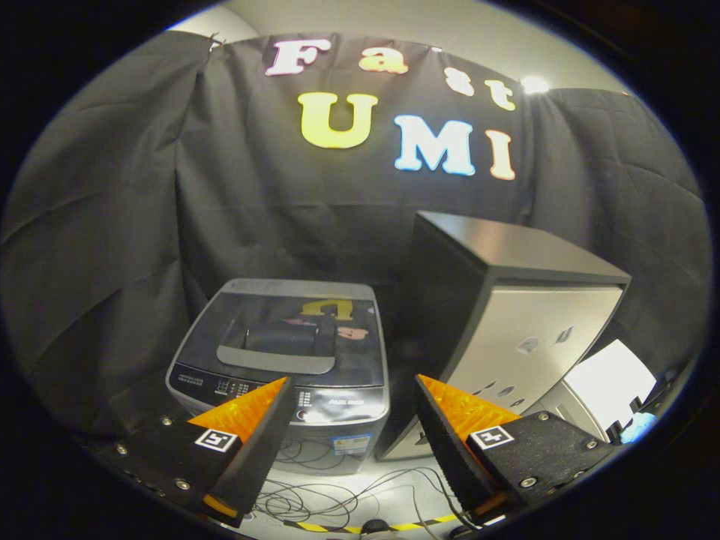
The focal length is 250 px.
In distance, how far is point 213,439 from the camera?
0.058 m

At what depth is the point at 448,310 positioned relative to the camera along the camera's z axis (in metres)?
0.328

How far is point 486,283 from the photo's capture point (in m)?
0.247

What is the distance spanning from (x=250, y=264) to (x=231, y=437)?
0.910m

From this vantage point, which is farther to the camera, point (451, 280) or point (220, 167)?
point (220, 167)

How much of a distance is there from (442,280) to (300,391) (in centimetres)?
28.6

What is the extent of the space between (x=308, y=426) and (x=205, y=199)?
34.86 inches

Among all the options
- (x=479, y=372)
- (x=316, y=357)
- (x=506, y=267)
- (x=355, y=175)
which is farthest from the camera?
(x=355, y=175)

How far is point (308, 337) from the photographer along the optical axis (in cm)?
42.8

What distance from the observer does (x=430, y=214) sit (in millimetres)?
509

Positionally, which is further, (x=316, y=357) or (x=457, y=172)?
(x=457, y=172)

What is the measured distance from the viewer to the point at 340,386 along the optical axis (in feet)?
1.069

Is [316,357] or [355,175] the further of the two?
[355,175]

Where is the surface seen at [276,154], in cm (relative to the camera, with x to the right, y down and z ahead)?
(-32.5, -52.3, 82.7)

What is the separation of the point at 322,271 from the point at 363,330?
1.931ft

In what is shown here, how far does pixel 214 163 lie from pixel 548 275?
102.5 cm

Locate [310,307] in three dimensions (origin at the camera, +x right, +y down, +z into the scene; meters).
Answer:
(-0.104, 0.090, 0.507)

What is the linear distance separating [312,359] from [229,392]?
0.153 m

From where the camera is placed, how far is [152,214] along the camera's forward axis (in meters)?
0.586

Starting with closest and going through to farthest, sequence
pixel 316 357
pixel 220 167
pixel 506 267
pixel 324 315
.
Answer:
pixel 506 267, pixel 316 357, pixel 324 315, pixel 220 167

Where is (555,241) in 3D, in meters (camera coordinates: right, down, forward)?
(0.445, -0.080, 0.425)

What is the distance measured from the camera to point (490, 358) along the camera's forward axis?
0.303 meters

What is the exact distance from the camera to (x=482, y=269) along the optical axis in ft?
0.831
